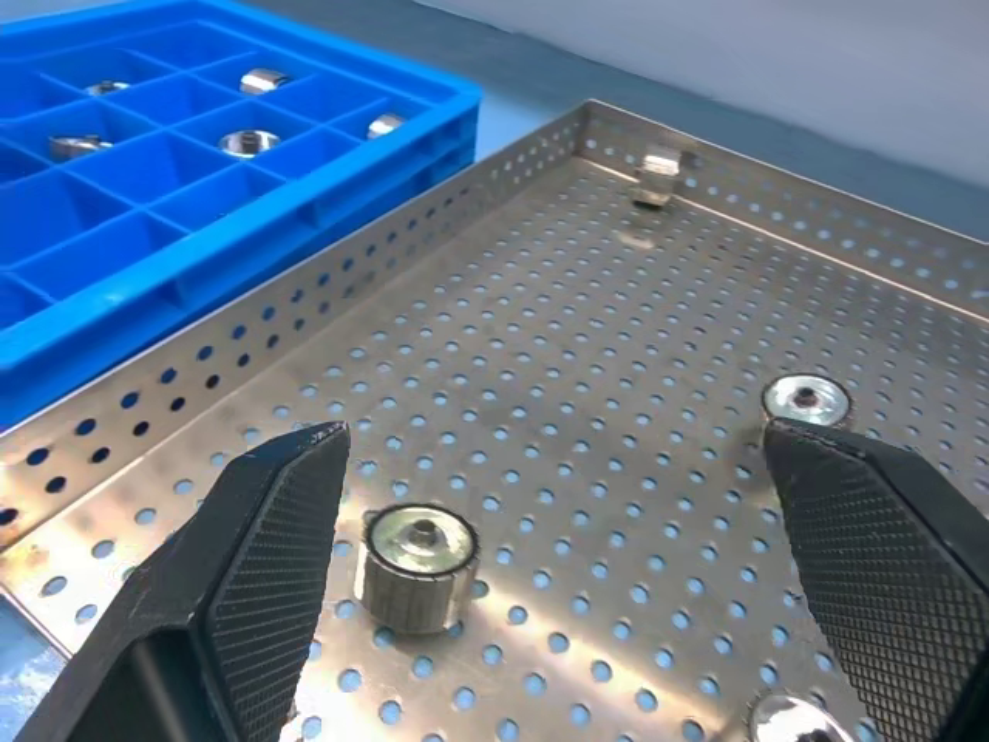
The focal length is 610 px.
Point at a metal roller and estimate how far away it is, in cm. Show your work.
Position in the image: (418, 563)
Edges: (407, 632), (426, 505)
Size in pixels = sqrt((426 - 407)^2 + (632 - 505)^2) = 128 px
Actual size ≈ 4.3 cm
Distance from the camera = focal length * actual size / size in pixels = 610 * 4.3 / 128 = 20.5 cm
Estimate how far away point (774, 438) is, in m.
0.100
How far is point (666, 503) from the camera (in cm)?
24.9
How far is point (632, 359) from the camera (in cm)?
30.7
